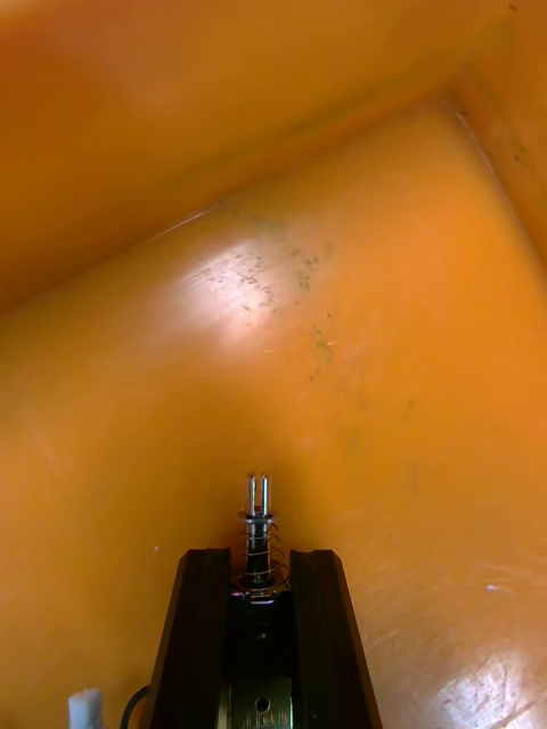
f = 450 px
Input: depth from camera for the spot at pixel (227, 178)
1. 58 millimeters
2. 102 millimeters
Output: 2
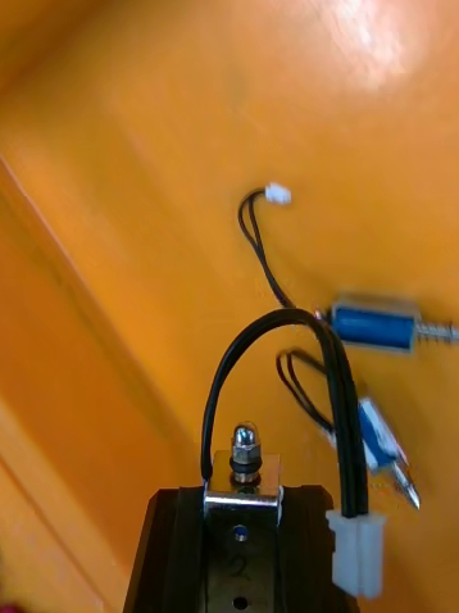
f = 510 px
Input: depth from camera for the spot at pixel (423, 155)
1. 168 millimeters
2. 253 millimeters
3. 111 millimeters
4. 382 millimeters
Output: 1
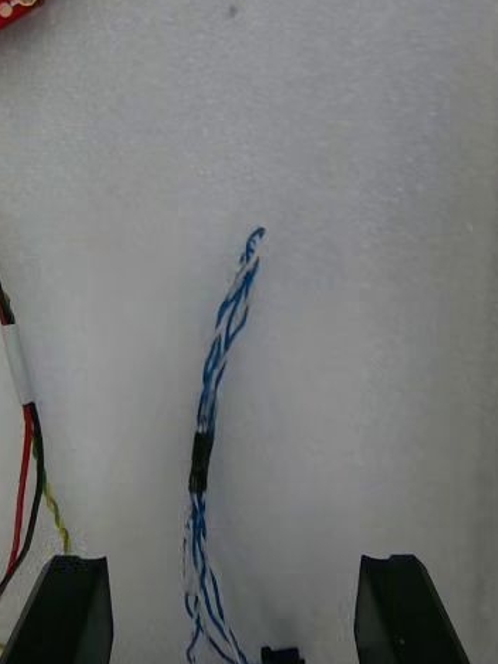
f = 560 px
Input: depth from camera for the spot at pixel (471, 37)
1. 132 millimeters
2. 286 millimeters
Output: 1
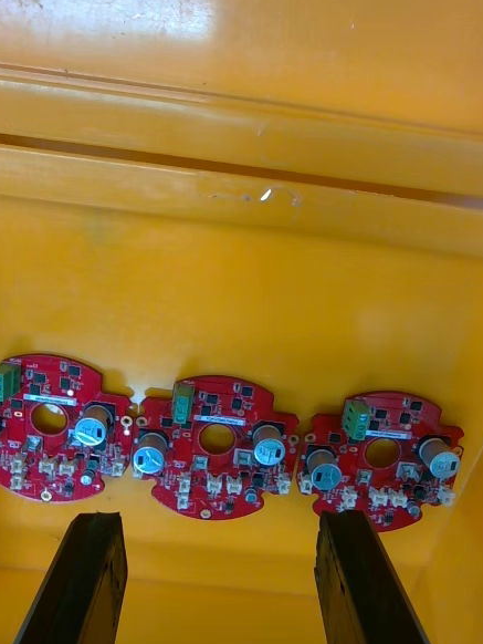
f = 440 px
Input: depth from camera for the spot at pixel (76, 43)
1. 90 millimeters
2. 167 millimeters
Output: 2
